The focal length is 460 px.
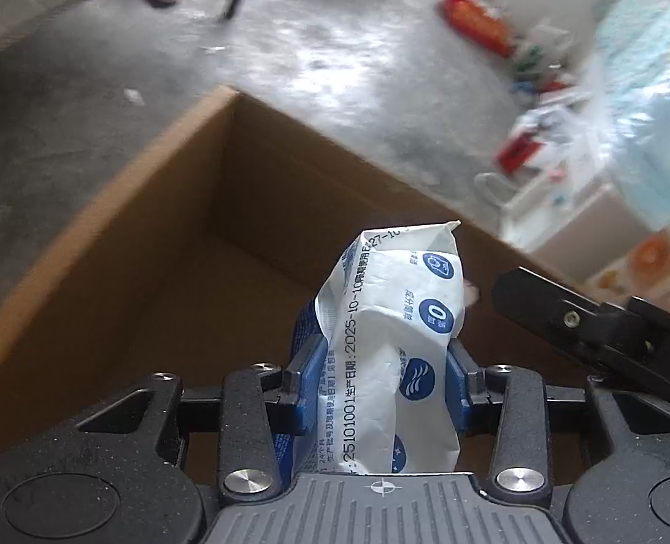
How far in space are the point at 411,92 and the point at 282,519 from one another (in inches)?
54.93

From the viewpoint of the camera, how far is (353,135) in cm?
107.8

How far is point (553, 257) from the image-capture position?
35.26 inches

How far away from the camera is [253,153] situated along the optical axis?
0.235 m

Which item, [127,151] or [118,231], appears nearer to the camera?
[118,231]

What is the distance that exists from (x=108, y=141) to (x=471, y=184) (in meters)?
0.898

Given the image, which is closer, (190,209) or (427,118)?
(190,209)

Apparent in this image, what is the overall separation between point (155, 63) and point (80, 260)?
950 millimetres

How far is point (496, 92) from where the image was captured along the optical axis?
1.581 meters

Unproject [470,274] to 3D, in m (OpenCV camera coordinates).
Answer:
(0.076, 0.002, 0.253)

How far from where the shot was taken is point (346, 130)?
3.516 ft

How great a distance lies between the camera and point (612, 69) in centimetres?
135.0

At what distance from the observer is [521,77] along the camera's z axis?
5.692 ft

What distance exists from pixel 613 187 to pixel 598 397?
0.855m

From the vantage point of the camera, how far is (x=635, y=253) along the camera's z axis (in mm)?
662

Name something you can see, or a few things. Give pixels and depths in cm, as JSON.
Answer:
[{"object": "white-and-blue plastic wipes pack", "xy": [393, 357], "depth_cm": 12.6}, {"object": "brown cardboard box", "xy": [96, 278], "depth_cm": 15.5}]

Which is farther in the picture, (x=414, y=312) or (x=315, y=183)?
(x=315, y=183)

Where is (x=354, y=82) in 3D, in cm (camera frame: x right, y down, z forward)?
(4.6, -52.3, 120.2)
